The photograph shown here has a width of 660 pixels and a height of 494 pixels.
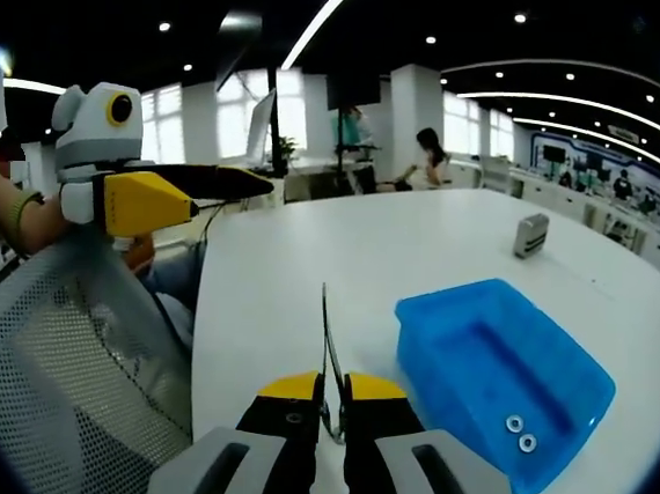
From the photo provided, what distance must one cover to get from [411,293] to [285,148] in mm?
3073

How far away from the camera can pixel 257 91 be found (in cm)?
356.5

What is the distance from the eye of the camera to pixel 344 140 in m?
1.735

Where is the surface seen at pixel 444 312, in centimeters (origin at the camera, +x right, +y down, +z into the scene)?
(9.7, 5.5, 18.6)

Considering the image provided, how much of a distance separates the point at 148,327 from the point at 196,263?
27.10 inches

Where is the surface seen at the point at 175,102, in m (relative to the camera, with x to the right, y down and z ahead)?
(-2.684, -2.559, 3.086)

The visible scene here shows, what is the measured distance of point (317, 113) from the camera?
13.375ft

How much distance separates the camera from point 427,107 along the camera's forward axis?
3416 mm

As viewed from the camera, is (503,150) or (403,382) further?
(503,150)

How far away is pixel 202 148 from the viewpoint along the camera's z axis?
3.586 metres

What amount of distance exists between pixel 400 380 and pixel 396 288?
13.4 centimetres

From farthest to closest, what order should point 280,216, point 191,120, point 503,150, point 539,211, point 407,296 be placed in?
point 503,150, point 191,120, point 539,211, point 280,216, point 407,296

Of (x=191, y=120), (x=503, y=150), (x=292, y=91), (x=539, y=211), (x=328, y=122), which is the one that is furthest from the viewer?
(x=503, y=150)

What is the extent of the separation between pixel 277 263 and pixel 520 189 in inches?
115.43

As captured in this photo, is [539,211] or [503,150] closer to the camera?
[539,211]

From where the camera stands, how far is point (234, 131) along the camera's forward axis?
368.0 centimetres

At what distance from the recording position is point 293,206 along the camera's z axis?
673 millimetres

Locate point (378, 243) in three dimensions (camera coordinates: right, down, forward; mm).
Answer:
(82, -6, 415)

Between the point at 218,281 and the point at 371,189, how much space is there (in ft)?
7.611

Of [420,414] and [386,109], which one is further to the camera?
[386,109]

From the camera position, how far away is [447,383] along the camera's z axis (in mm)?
111

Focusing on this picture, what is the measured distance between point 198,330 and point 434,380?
0.742ft

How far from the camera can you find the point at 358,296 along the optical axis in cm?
27.5
